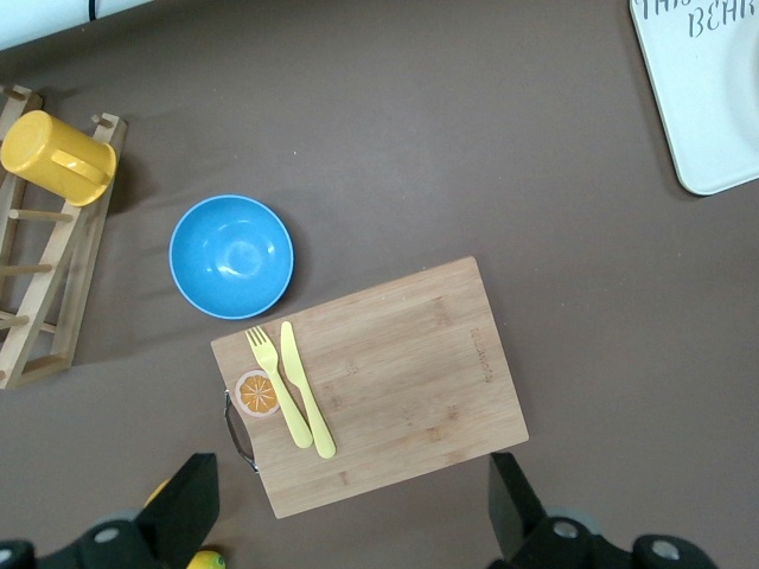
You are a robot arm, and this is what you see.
measured fingertip distance to the cutting board at (404,360) = 38.4 cm
forward fingertip travel left to the orange at (256,397) = 37.3 cm
lateral correction for the orange at (256,397) = left
